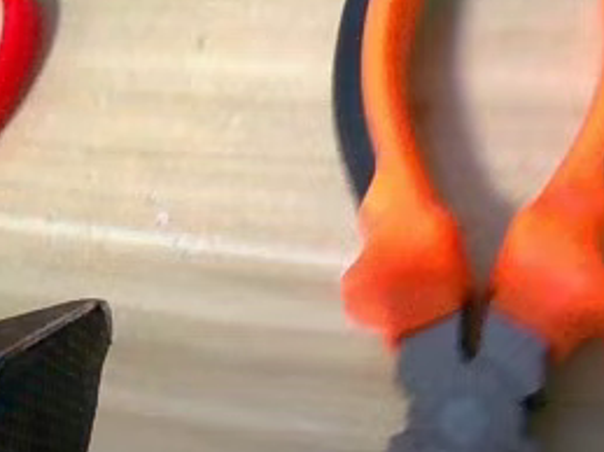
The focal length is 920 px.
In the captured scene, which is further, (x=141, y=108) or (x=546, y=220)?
(x=141, y=108)

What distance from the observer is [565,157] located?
0.149 m

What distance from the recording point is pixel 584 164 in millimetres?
145

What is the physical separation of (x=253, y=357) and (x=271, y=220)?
27mm

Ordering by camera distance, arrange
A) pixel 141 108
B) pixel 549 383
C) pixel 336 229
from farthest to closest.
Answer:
pixel 141 108, pixel 336 229, pixel 549 383

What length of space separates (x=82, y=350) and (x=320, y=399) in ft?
0.214

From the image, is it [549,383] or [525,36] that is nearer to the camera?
[549,383]

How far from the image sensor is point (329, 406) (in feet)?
0.498

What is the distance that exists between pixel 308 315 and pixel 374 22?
0.181 ft

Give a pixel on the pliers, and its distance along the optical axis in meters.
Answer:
(500,292), 0.141 meters

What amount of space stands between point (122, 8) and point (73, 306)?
0.132m

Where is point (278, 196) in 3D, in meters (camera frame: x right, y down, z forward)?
(-0.004, -0.005, 0.176)

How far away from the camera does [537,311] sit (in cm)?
13.8

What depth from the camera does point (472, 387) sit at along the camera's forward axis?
137 millimetres

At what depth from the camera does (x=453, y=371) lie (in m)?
0.139

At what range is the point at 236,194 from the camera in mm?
179

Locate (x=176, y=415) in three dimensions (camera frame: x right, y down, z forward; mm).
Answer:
(-22, 33, 161)

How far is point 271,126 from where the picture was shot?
7.24 inches
